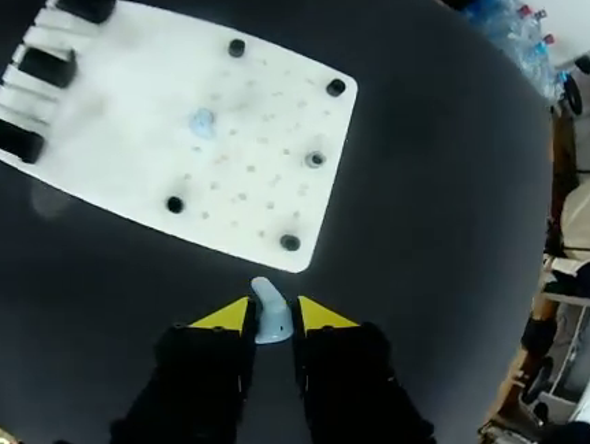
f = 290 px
At what distance from the camera does the white earbud located at (264,306) appear? Give it in cm. Don't use digits. Answer: Ten centimetres
At what distance from the camera does point (189,106) appear? Give it in cm. Don't use digits. Answer: Eighteen centimetres
At what distance from the camera does point (252,41) appear? Give it in cm. Don't use digits. Answer: Nineteen centimetres
At what distance from the camera does the white board located at (140,110) appear? Give it in cm. Don't use digits. Answer: Seventeen centimetres
At what distance from the camera does point (37,202) appear? Give it in cm. Don't use digits. Answer: Fifteen centimetres
